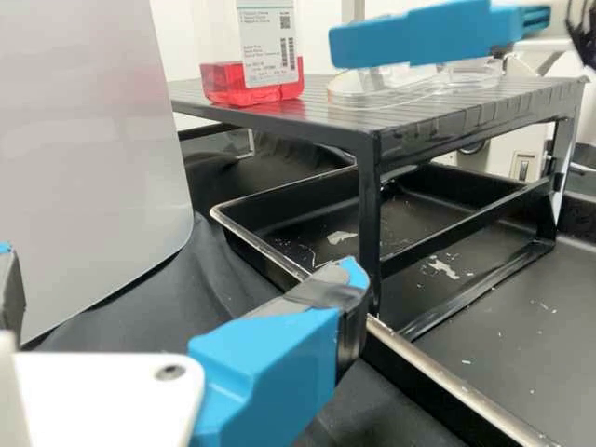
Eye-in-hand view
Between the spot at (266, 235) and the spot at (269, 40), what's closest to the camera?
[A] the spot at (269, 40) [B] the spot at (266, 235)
A
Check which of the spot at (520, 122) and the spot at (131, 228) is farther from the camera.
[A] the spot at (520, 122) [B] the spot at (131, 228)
B
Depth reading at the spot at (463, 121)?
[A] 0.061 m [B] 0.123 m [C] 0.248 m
C
